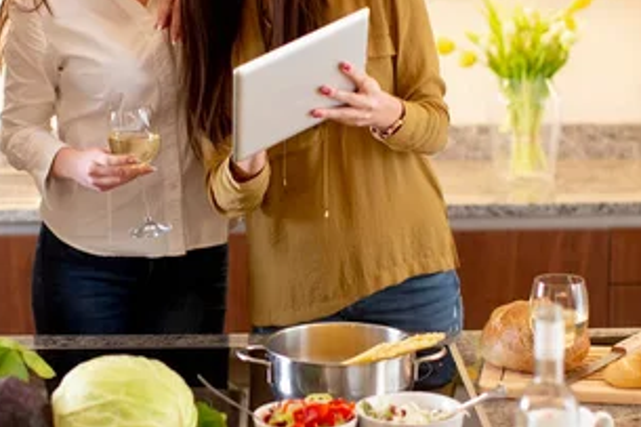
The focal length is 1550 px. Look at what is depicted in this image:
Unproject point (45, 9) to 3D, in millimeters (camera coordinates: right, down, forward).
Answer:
(-503, -373, 2806)

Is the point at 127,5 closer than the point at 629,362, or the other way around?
the point at 629,362

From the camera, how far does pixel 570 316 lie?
2.08m

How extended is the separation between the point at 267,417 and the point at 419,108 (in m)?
0.81

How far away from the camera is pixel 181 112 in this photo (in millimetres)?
2778

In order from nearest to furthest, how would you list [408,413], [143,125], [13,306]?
[408,413] < [143,125] < [13,306]

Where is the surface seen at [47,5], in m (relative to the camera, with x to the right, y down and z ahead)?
(-0.50, -0.38, 2.81)

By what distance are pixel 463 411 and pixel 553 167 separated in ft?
7.20

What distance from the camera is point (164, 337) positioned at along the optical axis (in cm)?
251

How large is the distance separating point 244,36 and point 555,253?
140 centimetres

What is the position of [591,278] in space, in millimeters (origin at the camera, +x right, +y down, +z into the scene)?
(651, 156, 3802)

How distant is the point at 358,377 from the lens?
2027 mm

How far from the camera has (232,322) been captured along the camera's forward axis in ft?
12.6

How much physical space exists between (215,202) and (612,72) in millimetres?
2114

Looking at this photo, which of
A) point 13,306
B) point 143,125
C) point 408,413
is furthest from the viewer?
point 13,306

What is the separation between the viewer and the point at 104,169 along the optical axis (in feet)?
8.39

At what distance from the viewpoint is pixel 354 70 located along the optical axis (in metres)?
2.37

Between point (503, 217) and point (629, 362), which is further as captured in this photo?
point (503, 217)

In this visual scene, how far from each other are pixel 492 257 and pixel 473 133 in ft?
2.27

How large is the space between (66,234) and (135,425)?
3.72ft

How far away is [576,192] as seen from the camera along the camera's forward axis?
3.90 metres

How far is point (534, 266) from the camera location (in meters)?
3.80

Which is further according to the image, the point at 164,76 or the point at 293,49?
the point at 164,76
